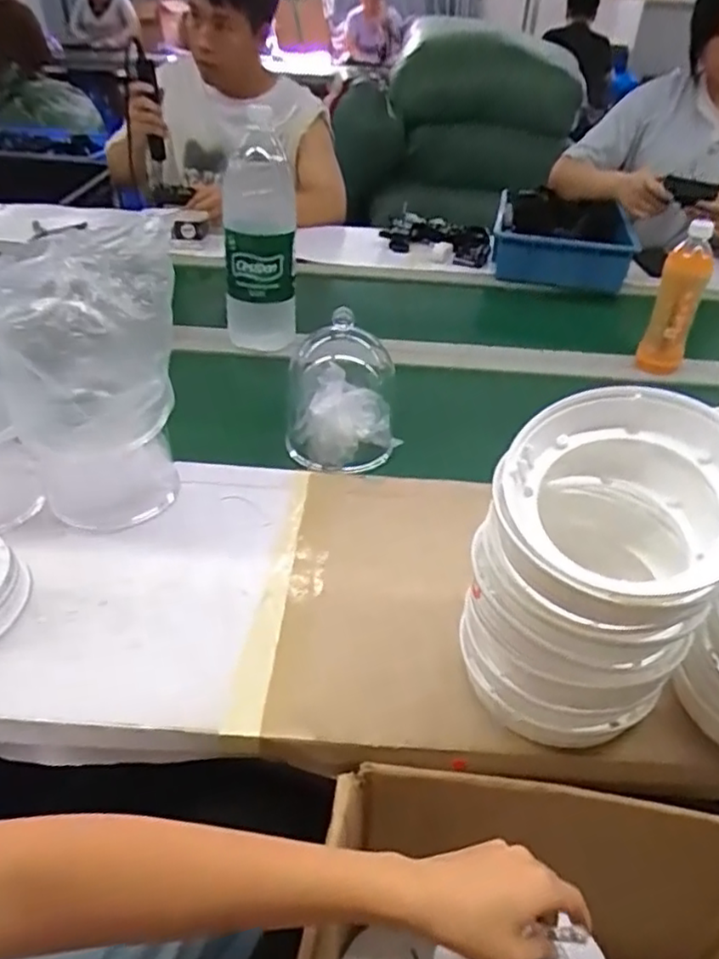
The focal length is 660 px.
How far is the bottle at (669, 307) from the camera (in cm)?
91.7
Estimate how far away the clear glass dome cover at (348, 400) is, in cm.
76.8
